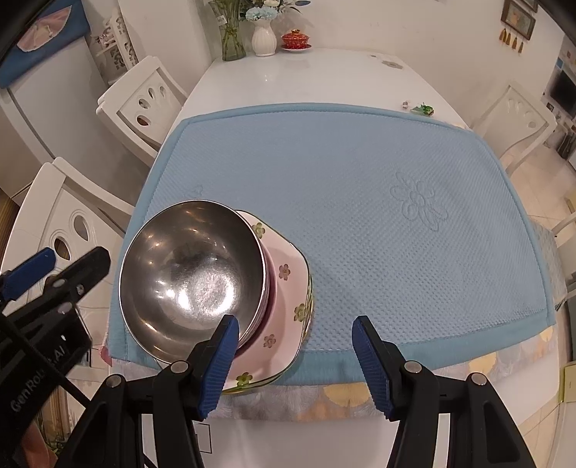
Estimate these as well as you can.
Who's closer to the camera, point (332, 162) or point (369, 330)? Point (369, 330)
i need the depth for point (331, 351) 22.4cm
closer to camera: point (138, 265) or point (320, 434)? Point (138, 265)
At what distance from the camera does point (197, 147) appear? 40.2cm
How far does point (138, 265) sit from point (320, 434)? 24.5cm
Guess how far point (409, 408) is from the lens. 4.8cm
